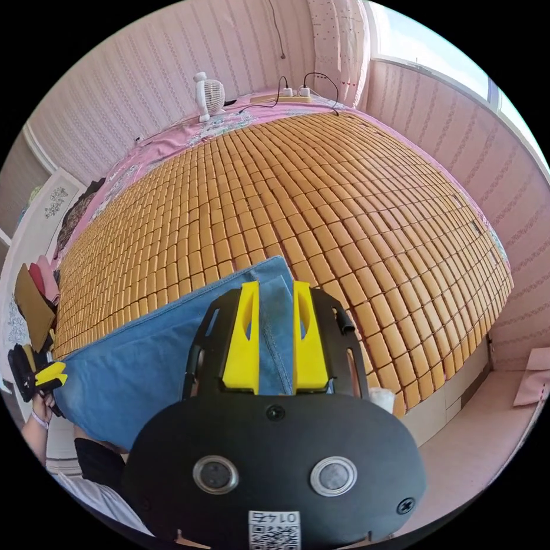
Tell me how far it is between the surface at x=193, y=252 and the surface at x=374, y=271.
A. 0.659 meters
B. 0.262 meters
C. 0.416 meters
B
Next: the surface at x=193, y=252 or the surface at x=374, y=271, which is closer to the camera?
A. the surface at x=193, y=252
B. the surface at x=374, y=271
B
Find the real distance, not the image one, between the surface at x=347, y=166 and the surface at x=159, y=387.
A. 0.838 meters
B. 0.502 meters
B
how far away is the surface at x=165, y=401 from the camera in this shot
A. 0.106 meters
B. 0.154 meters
B
